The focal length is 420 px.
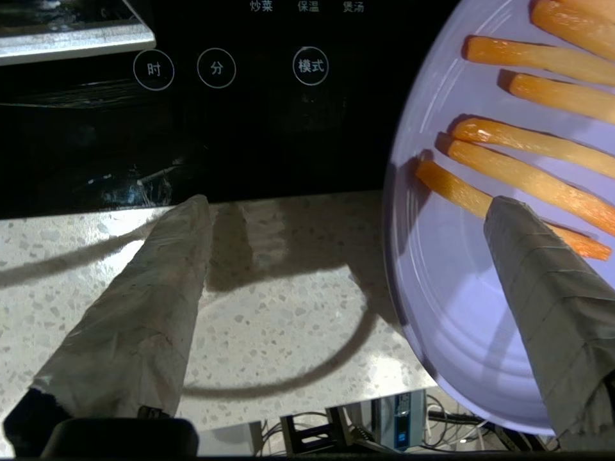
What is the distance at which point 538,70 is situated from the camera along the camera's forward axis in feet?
0.51

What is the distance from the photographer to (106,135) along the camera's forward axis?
137mm

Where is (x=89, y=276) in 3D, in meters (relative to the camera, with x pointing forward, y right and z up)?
(0.151, -0.079, -0.017)

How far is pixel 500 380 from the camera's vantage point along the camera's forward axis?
183mm

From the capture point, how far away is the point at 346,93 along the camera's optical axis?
0.487 ft

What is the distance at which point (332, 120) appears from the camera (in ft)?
0.49

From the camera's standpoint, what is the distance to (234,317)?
167 mm

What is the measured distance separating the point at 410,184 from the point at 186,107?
0.269 feet

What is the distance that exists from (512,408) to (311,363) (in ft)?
0.29

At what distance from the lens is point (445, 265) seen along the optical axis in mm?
168

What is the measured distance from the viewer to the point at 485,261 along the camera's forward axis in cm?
17.3

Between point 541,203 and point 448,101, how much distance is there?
0.192 feet

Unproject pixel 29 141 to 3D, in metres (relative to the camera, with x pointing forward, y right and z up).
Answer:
(0.133, -0.088, 0.028)

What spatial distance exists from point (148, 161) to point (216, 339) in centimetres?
7.4

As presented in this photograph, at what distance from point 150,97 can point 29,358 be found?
106 millimetres

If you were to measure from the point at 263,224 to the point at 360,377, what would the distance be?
85 mm

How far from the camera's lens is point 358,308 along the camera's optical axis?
177mm

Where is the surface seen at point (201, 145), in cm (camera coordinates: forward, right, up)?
(14.4, -3.6, 2.9)
